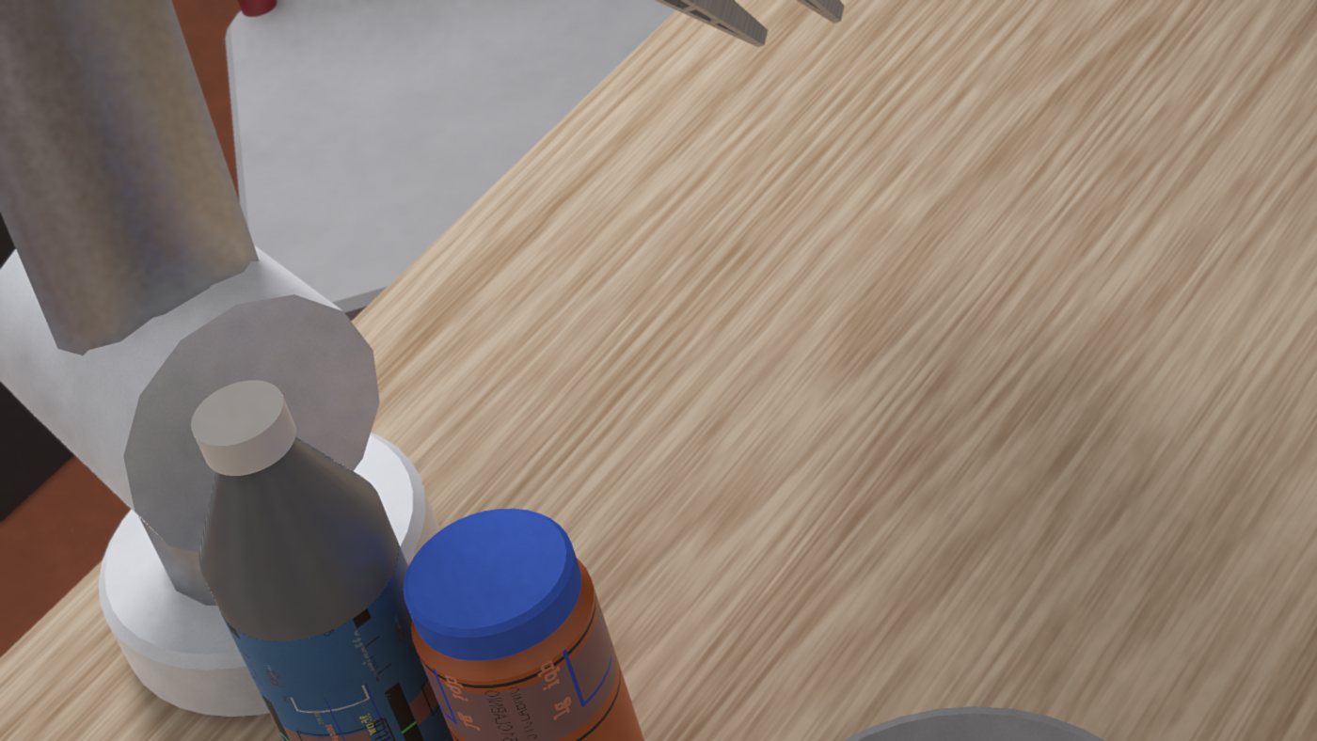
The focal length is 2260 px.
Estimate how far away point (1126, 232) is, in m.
0.963
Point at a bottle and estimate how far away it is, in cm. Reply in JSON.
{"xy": [309, 578], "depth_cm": 71.6}
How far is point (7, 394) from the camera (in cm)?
201.5
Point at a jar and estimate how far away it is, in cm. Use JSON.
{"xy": [515, 634], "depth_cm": 70.5}
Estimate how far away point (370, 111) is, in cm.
157.7
